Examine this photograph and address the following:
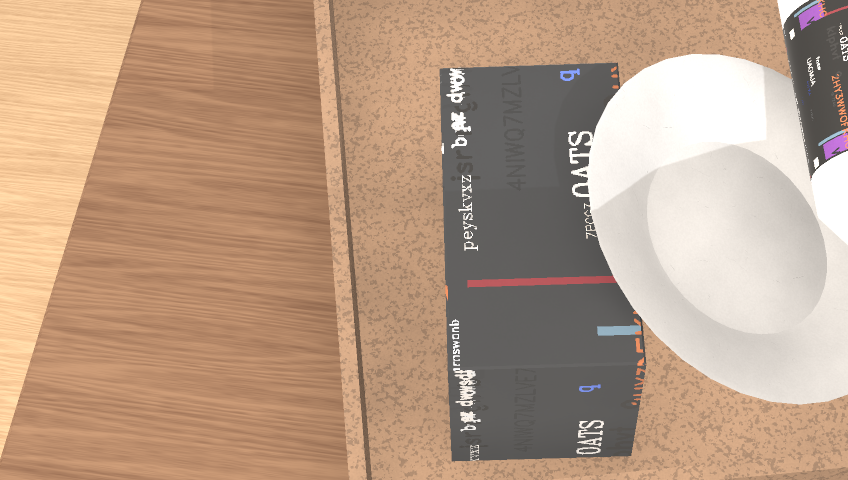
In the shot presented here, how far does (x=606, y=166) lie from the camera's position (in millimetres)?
627

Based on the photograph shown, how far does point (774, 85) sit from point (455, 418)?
0.182 metres

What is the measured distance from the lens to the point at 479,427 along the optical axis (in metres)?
0.639

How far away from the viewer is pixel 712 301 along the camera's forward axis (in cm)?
63.5

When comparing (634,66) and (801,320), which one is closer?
(801,320)

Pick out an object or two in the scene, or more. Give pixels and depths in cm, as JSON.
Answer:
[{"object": "box", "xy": [532, 270], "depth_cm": 61.9}]

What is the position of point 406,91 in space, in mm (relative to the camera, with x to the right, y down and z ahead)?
(-8, -65, 758)

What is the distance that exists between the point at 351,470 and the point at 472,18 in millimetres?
265

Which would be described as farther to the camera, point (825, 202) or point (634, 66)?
point (634, 66)

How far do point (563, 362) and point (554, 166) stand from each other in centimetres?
8.1

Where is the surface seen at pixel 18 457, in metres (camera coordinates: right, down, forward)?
(-0.158, 0.085, 0.676)

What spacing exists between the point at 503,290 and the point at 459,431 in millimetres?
61

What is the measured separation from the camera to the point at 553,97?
65.8cm

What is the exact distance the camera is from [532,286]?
0.615m

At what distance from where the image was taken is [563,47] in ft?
2.518

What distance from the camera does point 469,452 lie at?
0.658 metres

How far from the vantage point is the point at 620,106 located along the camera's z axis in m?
0.640

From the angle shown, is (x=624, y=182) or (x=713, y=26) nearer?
(x=624, y=182)
